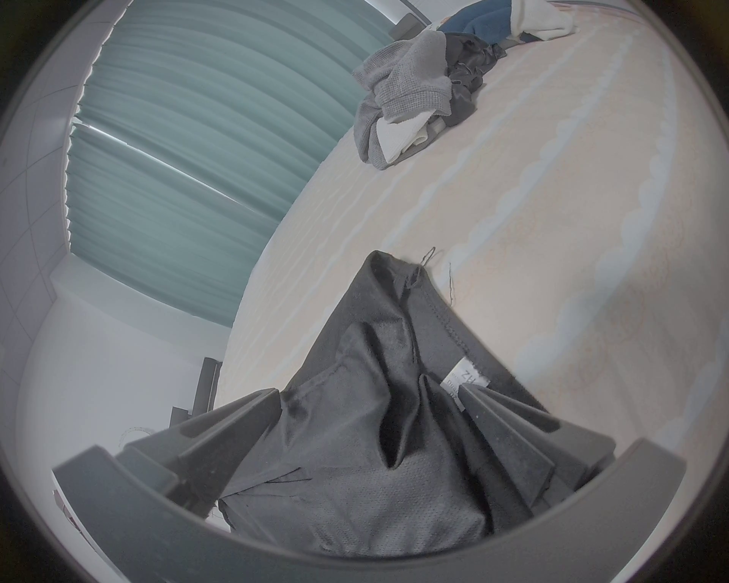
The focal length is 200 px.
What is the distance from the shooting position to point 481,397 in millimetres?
69

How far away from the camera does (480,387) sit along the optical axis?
78 mm

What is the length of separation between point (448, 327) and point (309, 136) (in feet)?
4.994

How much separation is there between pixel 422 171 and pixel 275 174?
1.443m

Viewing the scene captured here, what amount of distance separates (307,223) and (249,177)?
1161mm

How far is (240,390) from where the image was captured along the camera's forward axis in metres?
0.427

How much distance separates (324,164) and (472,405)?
3.610ft

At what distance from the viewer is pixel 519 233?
9.6 centimetres

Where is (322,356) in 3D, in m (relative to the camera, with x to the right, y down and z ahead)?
(-0.036, 0.057, 0.166)

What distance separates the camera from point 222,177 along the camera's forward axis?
112.6 cm

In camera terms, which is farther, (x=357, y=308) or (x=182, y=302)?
(x=182, y=302)

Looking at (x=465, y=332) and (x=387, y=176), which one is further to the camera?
(x=387, y=176)

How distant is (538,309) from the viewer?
3.03 inches

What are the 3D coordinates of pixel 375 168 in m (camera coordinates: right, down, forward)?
(0.019, -0.210, 0.302)

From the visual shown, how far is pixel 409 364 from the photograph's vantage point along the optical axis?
113mm

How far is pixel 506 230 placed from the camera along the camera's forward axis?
10.3cm

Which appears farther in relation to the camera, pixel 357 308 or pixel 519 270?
pixel 357 308

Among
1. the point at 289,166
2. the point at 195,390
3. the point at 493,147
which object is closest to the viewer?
the point at 493,147

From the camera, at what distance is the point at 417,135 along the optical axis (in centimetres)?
19.5

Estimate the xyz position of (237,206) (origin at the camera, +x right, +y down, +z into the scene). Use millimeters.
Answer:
(-1002, -673, 1312)

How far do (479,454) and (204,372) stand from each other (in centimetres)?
258.3

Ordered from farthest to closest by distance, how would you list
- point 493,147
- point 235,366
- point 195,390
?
point 195,390, point 235,366, point 493,147

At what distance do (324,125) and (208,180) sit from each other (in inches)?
37.14
